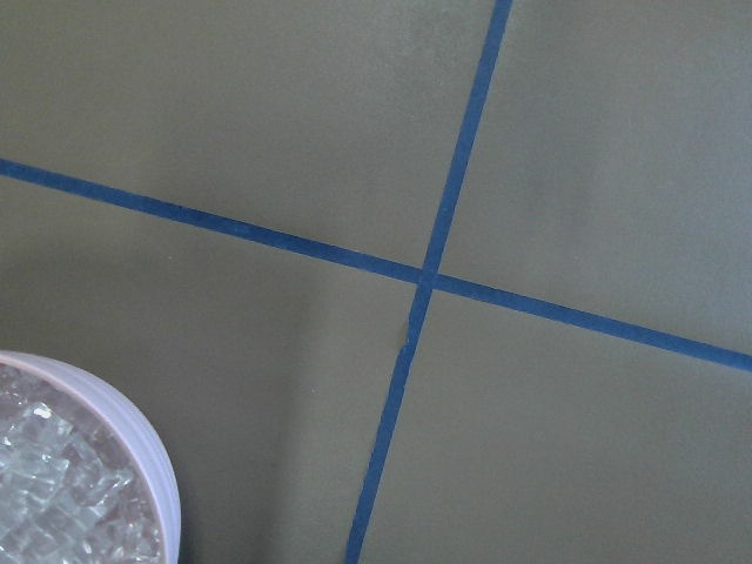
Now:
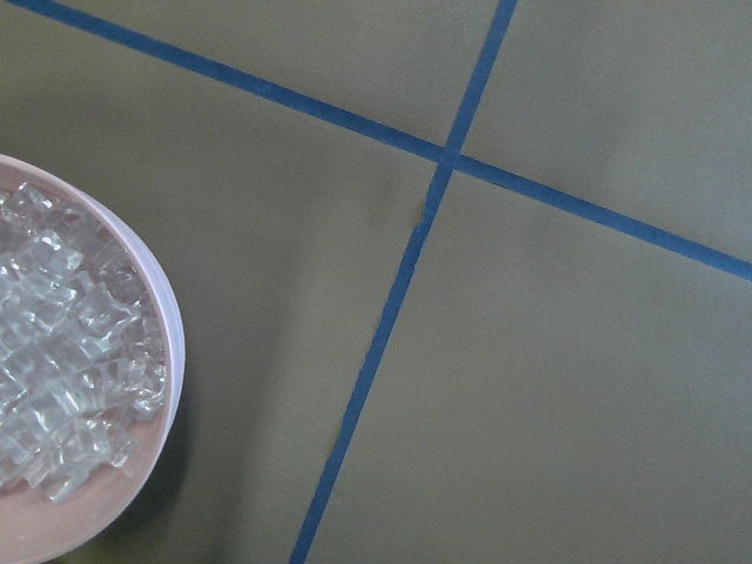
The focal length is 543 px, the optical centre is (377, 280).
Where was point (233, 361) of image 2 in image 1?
[231, 499]
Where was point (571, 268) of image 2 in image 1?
[560, 374]
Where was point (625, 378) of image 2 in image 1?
[628, 479]
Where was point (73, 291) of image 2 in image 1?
[66, 461]
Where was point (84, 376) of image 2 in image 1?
[82, 543]
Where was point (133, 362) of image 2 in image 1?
[130, 525]
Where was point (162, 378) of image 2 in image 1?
[158, 540]
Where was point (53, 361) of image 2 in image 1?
[49, 534]
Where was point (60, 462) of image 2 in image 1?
out of view
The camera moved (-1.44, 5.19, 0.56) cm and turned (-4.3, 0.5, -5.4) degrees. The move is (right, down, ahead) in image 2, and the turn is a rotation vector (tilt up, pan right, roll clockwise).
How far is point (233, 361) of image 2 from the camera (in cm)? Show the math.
Match in image 1: (231, 499)
Lens distortion: small
Corrected for the turn = (231, 499) rotated by (4.3, -0.5, 5.4) degrees = (212, 439)
Shift in y = 439 - 361 = 78 px
Pixels from centre = 439 - 280 = 159 px
Depth = (focal length · move down - pixels from centre · move ahead) / shift = (543 · 5.19 - 159 · 0.56) / 78 = (2818.17 - 89.04) / 78 = 2729.13 / 78 = 35.0 cm
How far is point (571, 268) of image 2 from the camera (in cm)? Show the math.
Match in image 1: (560, 374)
Lens distortion: small
Corrected for the turn = (560, 374) rotated by (4.3, -0.5, 5.4) degrees = (545, 349)
Shift in y = 349 - 268 = 81 px
Pixels from centre = 349 - 280 = 69 px
Depth = (focal length · move down - pixels from centre · move ahead) / shift = (543 · 5.19 - 69 · 0.56) / 81 = (2818.17 - 38.64) / 81 = 2779.53 / 81 = 34.3 cm
